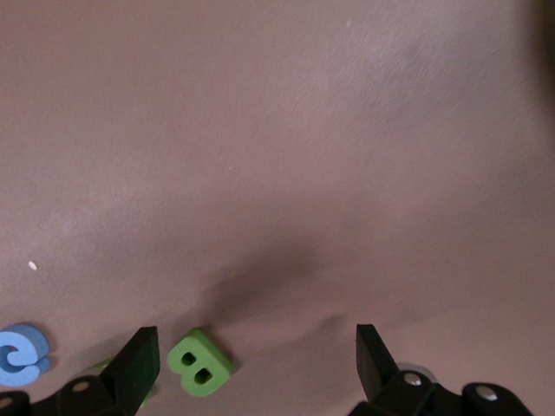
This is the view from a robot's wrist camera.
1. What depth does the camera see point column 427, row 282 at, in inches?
Estimated at 6.5 inches.
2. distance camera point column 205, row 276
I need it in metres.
Its depth is about 0.170 metres.
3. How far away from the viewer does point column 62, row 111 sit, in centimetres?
16.0 centimetres.
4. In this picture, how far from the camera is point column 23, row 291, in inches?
Point column 23, row 291 sits about 6.9 inches away.
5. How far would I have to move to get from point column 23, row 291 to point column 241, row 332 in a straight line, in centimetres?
Around 11.7 centimetres, point to point.
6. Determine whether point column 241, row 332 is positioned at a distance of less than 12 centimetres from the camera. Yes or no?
No.
